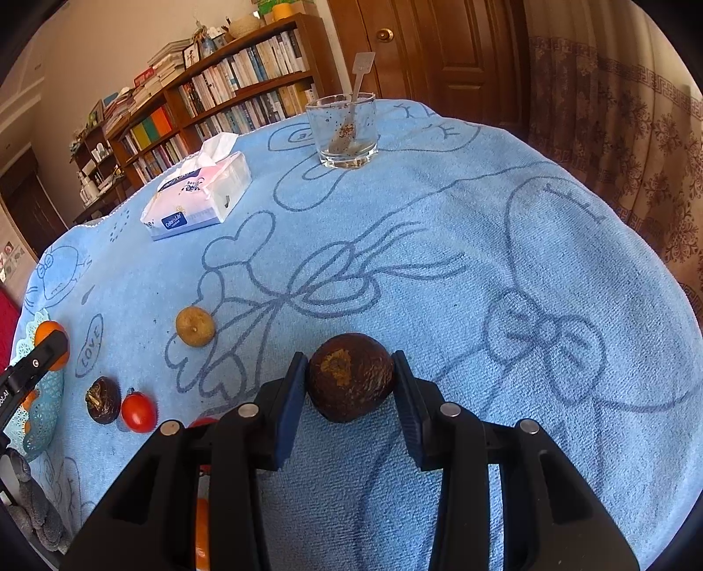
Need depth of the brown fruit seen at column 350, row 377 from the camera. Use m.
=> 0.103 m.
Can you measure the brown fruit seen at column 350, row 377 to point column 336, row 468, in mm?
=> 46 mm.
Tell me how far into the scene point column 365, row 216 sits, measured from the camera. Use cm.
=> 20.6 cm.
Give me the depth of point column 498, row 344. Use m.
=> 0.120 m.
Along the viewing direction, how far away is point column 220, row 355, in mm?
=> 154 mm.
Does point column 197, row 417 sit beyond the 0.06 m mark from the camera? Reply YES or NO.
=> YES.
